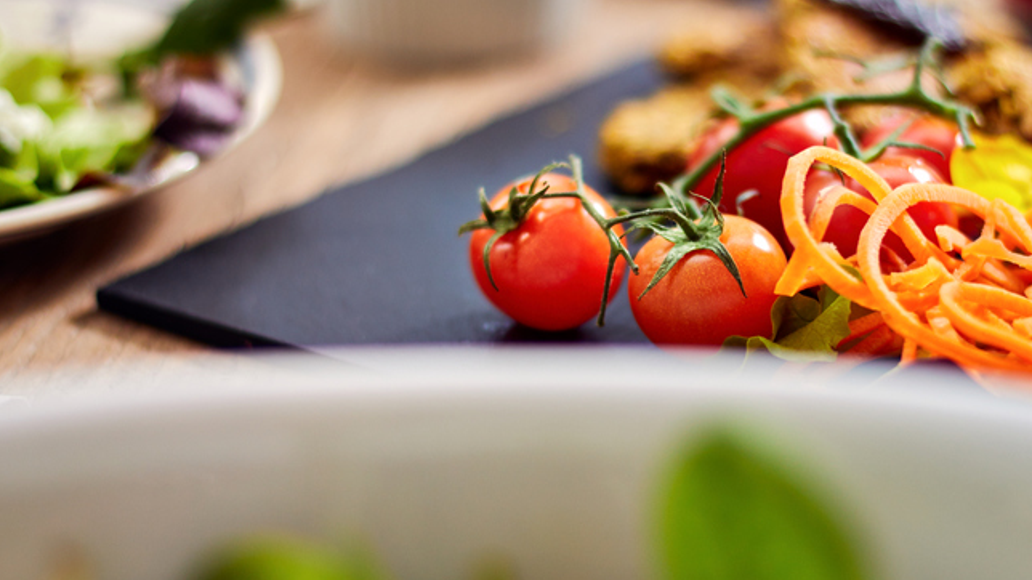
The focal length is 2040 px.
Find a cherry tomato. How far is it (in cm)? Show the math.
Position in the image: (548, 260)
Opposite edges: (523, 324), (572, 181)
Size in the image = √((572 - 523)² + (324 - 181)²) = 151 px
True size ≈ 3.5 cm
Depth = focal length × true size / size in the image = 2040 × 3.5 / 151 = 47.3 cm
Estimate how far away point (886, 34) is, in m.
0.608
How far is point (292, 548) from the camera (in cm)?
30.5
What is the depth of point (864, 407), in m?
0.308
